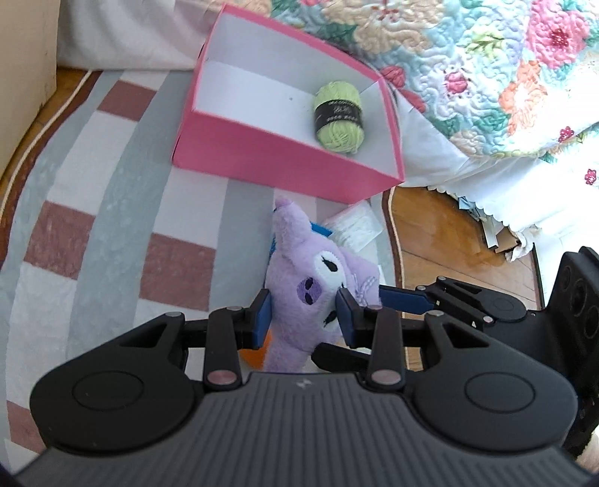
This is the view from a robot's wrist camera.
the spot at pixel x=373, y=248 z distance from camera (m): 0.431
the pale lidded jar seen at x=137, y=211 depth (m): Pale lidded jar not found.
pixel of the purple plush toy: x=300, y=285
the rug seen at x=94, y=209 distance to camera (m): 0.222
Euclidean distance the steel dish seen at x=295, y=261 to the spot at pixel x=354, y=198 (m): Not found.
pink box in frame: Yep.
